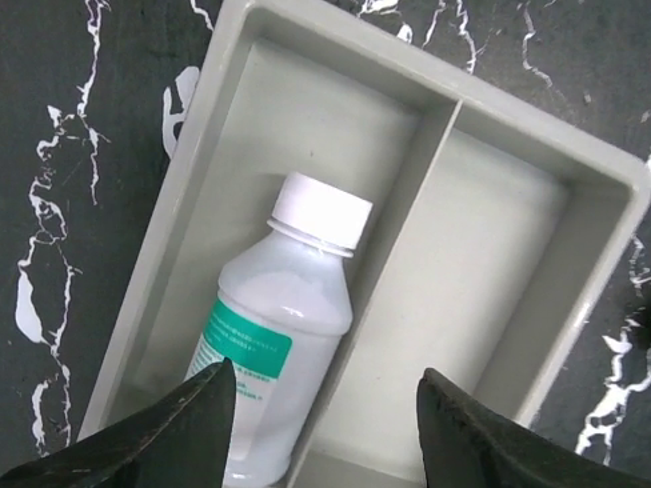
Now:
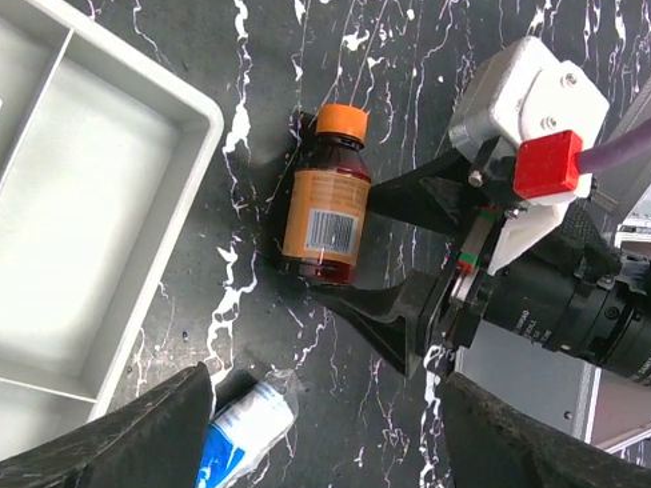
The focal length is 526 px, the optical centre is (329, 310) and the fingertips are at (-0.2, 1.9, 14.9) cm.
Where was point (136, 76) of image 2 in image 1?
[529, 140]
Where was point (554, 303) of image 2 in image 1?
out of view
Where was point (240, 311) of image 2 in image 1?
[625, 414]
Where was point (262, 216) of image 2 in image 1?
out of view
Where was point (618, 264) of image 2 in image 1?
out of view
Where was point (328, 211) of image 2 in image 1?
out of view
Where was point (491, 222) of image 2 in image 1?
out of view
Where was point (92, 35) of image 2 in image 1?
[483, 103]
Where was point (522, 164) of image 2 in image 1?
out of view
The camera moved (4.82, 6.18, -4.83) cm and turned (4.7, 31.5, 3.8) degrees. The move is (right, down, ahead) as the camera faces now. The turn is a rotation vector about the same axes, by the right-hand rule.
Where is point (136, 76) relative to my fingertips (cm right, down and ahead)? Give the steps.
In image 1: (529, 140)
Lens distortion: small
Corrected for the turn = (529, 140) rotated by (-4.7, -31.5, -3.8) degrees = (219, 191)
Disparity in y = 191 - 76 = 115 px
Pixels from centre = 191 - 310 = -119 px
Depth = (focal length * move down - pixels from centre * move ahead) / disparity = (526 * 6.18 - (-119) * (-4.83)) / 115 = (3250.68 - 574.77) / 115 = 2675.91 / 115 = 23.3 cm
Right of the camera = (x - centre x) * depth / focal length = (136 - 329) * 23.3 / 526 = -8.5 cm
Down from the camera = (y - centre y) * depth / focal length = (76 - 310) * 23.3 / 526 = -10.4 cm
Offset = (right, down, depth) - fingertips = (-8.5, -10.4, 23.3) - (-0.2, 1.9, 14.9) = (-8.3, -12.3, 8.4) cm
Between the fingers? no
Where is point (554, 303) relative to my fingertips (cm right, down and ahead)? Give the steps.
In image 1: out of view, so can't triangulate
Estimated depth ≈ 23.7 cm
Right of the camera = (x - centre x) * depth / focal length = (554 - 329) * 23.7 / 526 = 10.1 cm
Down from the camera = (y - centre y) * depth / focal length = (303 - 310) * 23.7 / 526 = -0.3 cm
Offset = (right, down, depth) - fingertips = (10.1, -0.3, 23.7) - (-0.2, 1.9, 14.9) = (10.3, -2.2, 8.8) cm
Between the fingers? no
